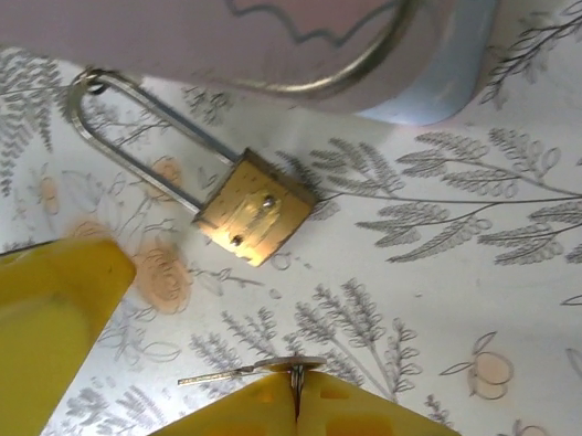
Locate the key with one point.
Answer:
[237,374]

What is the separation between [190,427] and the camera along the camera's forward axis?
0.068 metres

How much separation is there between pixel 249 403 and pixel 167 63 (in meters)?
0.058

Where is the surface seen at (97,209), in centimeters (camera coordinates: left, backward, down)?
(8.3, -18.4, -0.4)

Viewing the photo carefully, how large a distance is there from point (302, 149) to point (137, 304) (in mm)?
99

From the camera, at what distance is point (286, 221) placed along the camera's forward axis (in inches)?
4.93

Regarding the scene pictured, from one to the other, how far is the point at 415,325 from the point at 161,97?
0.388ft

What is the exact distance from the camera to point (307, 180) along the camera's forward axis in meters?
0.135

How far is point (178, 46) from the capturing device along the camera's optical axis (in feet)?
0.198

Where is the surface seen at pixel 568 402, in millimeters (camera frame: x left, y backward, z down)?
(-70, -106, 47)

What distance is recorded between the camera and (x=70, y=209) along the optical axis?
0.193m

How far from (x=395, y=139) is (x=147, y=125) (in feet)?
0.314

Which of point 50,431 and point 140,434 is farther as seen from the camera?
point 50,431

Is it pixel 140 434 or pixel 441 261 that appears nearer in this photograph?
pixel 441 261

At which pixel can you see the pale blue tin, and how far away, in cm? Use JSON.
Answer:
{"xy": [266, 23], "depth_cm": 5.3}

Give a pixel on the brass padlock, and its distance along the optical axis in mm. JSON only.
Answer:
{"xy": [255, 221], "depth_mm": 126}

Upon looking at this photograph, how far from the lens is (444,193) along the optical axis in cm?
11.6

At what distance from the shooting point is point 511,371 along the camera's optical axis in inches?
4.41

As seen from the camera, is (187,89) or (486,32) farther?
(187,89)

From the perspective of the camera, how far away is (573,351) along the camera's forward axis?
0.105 m
